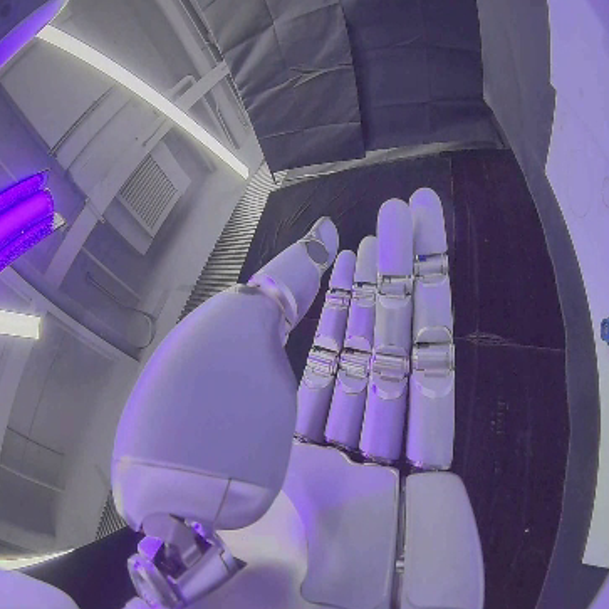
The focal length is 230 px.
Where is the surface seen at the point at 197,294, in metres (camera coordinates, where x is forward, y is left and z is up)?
(1.220, 0.616, 0.049)

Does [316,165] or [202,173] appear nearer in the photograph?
[316,165]

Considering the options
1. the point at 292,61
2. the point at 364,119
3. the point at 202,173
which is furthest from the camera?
the point at 202,173

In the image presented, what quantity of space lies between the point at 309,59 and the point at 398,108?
0.458m

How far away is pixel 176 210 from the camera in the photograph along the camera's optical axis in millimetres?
1533

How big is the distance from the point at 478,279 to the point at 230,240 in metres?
1.220

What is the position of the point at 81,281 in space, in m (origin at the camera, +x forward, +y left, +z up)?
(0.993, 1.386, 0.129)

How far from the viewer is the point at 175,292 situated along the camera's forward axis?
1.452 metres

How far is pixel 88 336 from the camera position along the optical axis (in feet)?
3.300

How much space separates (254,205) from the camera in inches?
53.05

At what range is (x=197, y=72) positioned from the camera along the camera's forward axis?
1.598 metres

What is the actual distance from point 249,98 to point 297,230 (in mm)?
644

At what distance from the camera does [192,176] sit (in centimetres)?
163.4

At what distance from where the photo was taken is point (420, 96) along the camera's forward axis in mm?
847

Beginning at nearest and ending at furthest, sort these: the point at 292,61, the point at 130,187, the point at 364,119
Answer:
the point at 292,61
the point at 364,119
the point at 130,187

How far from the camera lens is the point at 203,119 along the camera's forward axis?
1.869 metres

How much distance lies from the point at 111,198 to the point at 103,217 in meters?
0.116

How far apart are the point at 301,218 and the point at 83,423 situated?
167.7 centimetres

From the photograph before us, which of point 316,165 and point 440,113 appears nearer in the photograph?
point 440,113

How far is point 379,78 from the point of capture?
2.756 ft

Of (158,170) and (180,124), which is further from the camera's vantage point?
(158,170)

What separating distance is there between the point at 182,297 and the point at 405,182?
57.64 inches

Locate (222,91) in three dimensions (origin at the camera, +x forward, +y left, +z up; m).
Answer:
(1.978, 0.845, 1.874)
